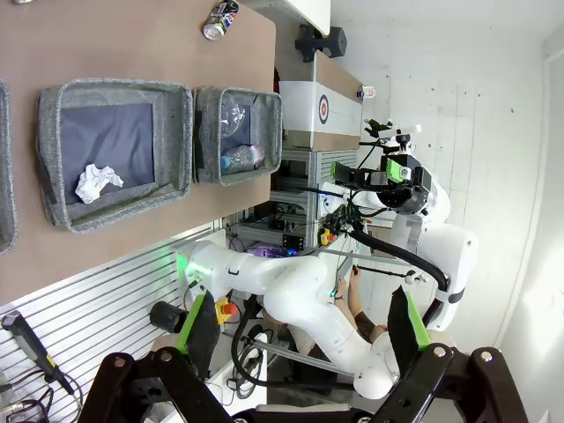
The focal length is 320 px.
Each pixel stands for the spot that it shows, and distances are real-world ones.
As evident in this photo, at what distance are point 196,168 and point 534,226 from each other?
11.179 ft

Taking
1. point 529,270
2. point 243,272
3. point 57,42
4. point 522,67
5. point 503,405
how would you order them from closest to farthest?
point 503,405 → point 57,42 → point 243,272 → point 522,67 → point 529,270

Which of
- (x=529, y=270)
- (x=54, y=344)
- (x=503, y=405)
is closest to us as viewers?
(x=503, y=405)

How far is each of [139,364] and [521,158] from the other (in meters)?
3.529

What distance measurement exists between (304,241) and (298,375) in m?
1.613

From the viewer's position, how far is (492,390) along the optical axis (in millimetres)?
72

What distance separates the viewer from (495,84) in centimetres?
253.3

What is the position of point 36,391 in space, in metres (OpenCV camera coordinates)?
(-0.553, 0.386, 0.471)

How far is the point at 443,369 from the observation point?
0.280 feet

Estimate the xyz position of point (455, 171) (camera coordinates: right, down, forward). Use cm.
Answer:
(175.3, -47.7, 298.2)

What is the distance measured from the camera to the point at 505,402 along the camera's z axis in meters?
0.066

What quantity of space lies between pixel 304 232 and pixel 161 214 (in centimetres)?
170.8

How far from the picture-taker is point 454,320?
3.303 meters

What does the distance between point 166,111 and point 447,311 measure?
68.7 cm

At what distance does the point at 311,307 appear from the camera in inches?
30.19

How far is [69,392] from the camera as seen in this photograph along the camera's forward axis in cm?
55.2

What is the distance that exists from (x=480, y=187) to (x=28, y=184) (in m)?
3.477

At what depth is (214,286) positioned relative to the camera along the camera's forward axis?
925 millimetres

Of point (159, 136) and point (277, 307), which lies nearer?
point (159, 136)

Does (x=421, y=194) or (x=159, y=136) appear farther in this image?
(x=159, y=136)

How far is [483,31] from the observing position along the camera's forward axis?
2420 millimetres

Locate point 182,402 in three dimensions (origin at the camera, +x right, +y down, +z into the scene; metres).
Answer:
(-0.031, 0.055, 0.082)

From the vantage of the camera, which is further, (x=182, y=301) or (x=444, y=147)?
(x=444, y=147)
